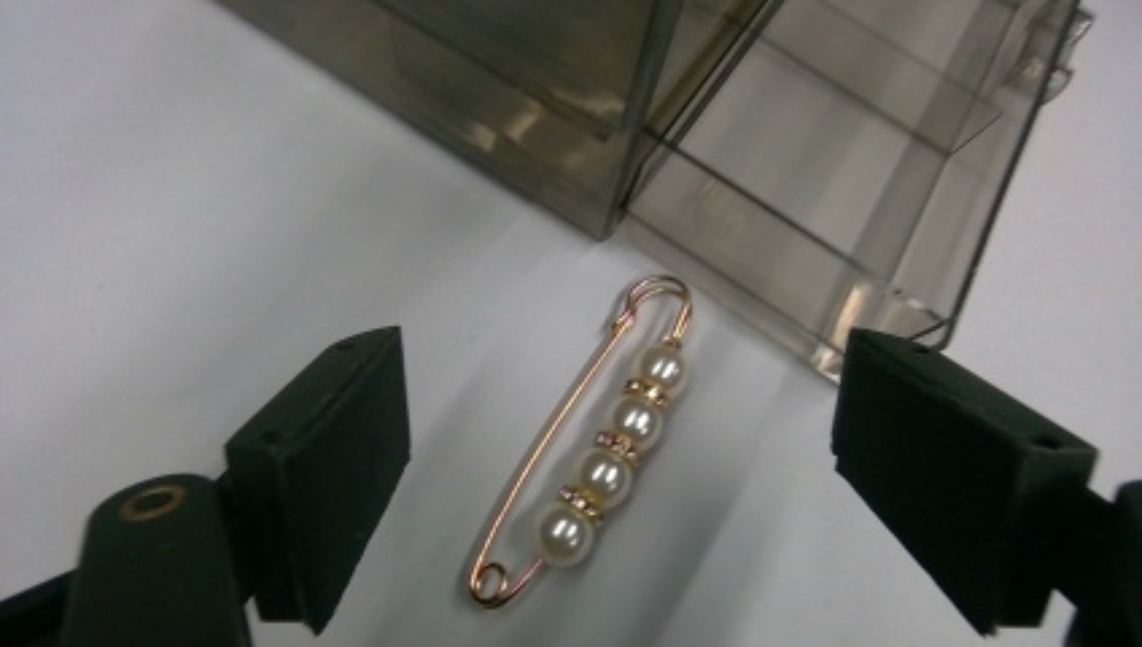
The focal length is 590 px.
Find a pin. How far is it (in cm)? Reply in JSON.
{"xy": [572, 516], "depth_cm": 10.8}
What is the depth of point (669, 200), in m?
0.123
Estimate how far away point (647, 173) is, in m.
0.120
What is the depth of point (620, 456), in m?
0.113
